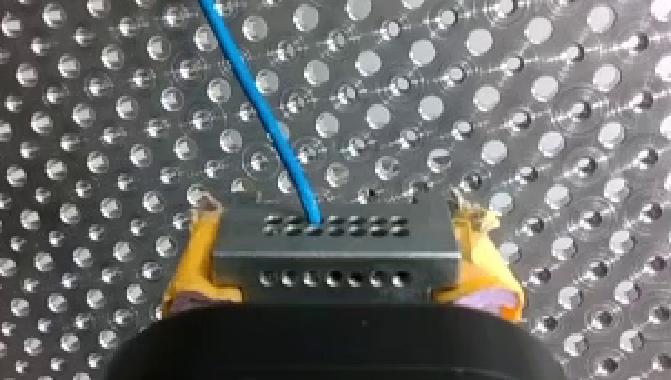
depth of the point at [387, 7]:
239 millimetres
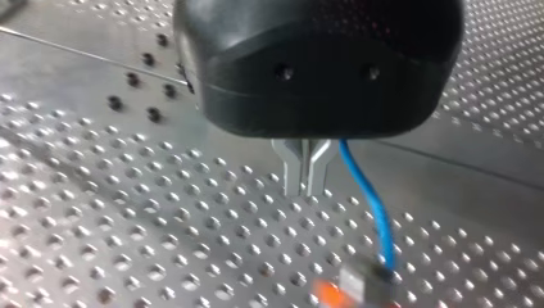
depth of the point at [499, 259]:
272 millimetres
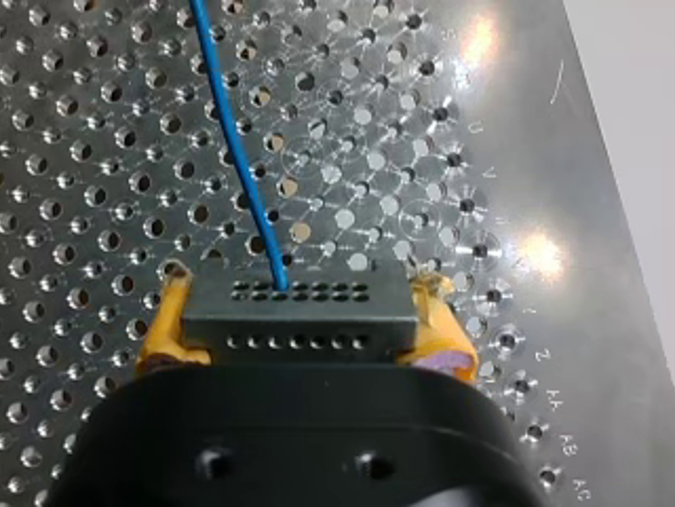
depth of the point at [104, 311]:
280 millimetres
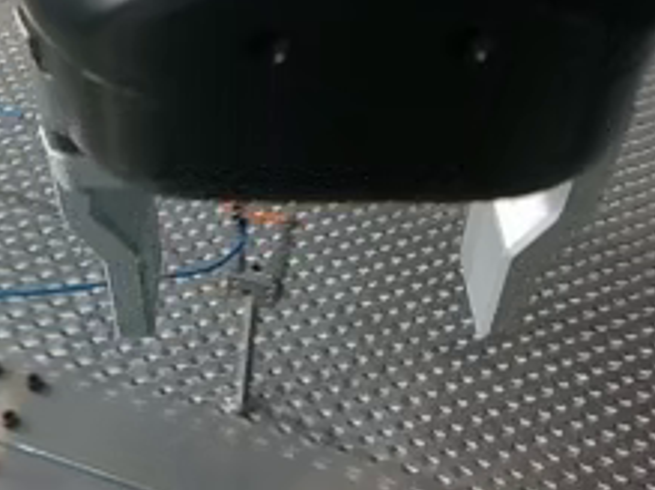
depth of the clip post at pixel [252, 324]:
511 millimetres
